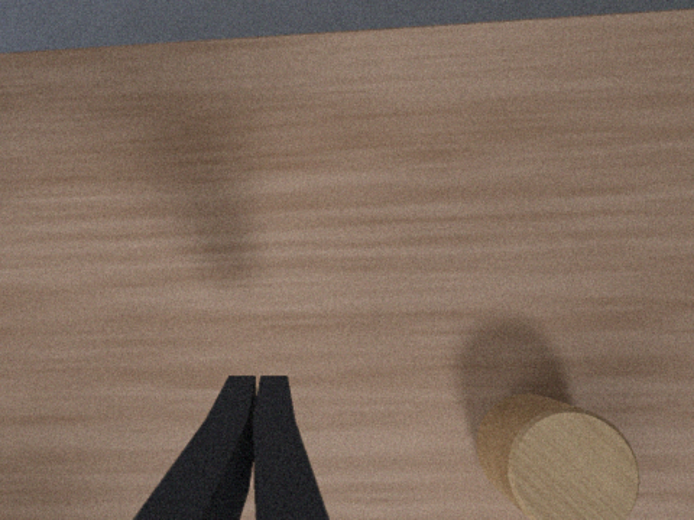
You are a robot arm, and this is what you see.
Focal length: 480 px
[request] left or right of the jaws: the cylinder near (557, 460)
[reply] right
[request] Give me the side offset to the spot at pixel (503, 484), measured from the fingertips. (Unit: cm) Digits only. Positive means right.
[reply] 7.5
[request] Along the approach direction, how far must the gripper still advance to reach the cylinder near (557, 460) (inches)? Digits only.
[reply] 0.5
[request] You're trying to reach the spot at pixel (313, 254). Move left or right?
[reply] right
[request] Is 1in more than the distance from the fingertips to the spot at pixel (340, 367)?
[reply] No.
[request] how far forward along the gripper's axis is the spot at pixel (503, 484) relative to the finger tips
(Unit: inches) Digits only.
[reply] 0.7
